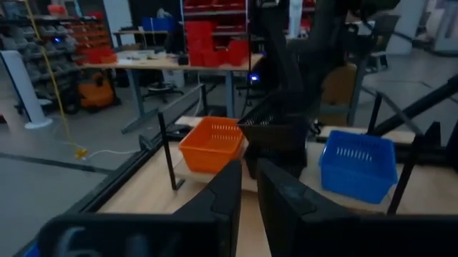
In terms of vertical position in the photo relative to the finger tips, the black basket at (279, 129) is further up.
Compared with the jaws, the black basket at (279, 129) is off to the right.
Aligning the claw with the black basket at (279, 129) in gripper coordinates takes 6.8 centimeters to the right and 7.1 centimeters down.
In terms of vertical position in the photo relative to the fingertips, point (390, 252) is further down.
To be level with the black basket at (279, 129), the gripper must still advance 25.7 centimeters.
